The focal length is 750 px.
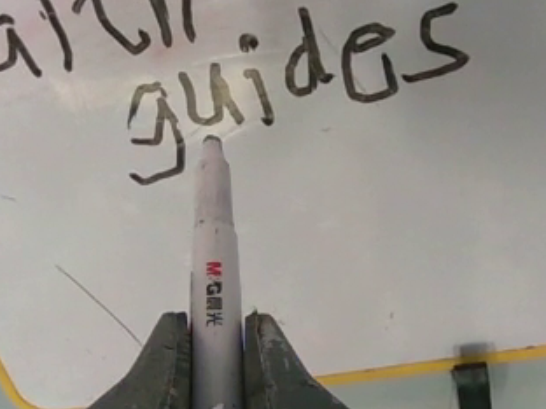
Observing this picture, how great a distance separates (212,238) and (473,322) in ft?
0.603

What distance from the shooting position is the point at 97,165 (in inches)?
10.77

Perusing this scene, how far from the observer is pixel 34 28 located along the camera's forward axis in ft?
0.822

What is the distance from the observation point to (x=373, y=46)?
0.250 m

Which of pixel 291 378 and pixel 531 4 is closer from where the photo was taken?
pixel 291 378

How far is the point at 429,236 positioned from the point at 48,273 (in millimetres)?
149

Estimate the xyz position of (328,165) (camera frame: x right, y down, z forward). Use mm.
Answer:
(19, -14, 270)

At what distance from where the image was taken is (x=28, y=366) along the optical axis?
0.319 m

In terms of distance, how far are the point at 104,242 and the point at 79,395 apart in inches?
3.22

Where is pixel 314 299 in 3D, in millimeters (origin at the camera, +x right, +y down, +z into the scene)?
(16, 38, 298)

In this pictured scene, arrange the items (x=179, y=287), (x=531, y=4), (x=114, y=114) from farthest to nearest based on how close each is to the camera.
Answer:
(x=179, y=287)
(x=114, y=114)
(x=531, y=4)

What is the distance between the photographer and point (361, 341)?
12.04 inches

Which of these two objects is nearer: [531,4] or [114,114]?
[531,4]

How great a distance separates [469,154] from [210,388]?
0.186 m

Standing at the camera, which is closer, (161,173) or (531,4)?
(531,4)

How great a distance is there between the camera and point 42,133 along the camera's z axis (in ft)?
0.880

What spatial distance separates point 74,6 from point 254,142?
0.076 meters

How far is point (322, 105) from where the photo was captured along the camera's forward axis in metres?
0.260

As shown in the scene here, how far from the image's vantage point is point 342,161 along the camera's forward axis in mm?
270

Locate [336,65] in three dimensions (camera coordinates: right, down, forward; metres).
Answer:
(0.020, -0.046, 0.253)

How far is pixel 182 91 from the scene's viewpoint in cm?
25.9

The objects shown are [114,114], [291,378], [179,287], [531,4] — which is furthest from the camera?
[179,287]

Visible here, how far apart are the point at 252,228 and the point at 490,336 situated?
106 mm
